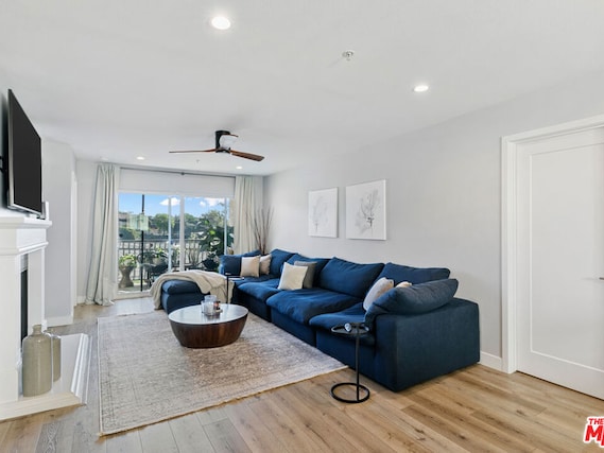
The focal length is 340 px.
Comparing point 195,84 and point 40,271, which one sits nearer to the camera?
point 195,84

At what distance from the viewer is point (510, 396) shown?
2671mm

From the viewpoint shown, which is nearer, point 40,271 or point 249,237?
point 40,271

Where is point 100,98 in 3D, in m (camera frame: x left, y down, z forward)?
(1.77, -1.13, 2.94)

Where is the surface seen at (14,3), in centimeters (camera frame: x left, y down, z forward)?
(148, -115, 172)

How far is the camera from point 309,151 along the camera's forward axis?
5046mm

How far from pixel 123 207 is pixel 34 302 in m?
3.05

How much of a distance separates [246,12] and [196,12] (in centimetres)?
26

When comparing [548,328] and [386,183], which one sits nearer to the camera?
[548,328]

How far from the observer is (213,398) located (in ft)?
8.38

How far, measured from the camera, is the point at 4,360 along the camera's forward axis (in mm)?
2333

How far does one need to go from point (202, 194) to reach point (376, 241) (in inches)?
155

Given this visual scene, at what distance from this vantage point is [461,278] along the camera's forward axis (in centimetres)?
346

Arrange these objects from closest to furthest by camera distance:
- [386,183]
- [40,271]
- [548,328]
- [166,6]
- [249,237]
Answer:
[166,6], [548,328], [40,271], [386,183], [249,237]

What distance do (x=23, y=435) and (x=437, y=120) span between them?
4.30 m

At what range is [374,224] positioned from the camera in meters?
4.56

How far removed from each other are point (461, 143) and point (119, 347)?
13.7 feet

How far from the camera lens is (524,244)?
307 cm

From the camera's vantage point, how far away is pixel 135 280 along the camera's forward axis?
639 centimetres

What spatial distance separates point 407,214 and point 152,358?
318cm

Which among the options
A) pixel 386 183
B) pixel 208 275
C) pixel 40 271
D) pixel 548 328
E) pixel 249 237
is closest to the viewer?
pixel 548 328

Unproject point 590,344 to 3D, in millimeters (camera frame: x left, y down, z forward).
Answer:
(-2233, 913, 2679)

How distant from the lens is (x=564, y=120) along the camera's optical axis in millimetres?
2748
